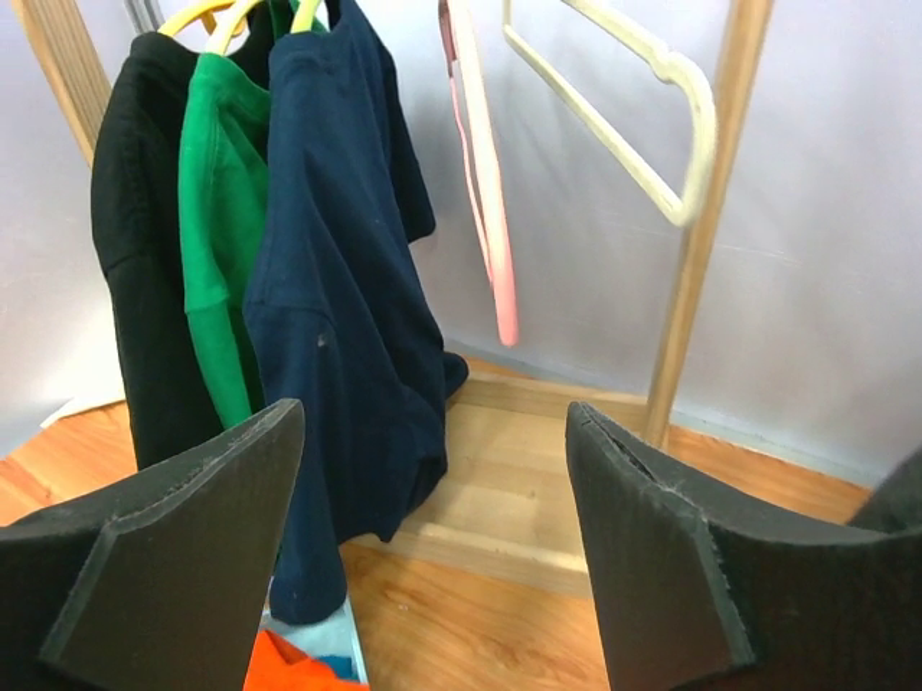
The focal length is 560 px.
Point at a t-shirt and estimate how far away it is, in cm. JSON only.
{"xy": [340, 324], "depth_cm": 32.7}
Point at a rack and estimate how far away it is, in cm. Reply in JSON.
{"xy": [500, 514], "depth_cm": 61.4}
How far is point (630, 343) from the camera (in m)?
0.704
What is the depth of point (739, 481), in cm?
63.1
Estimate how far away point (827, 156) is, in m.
0.479
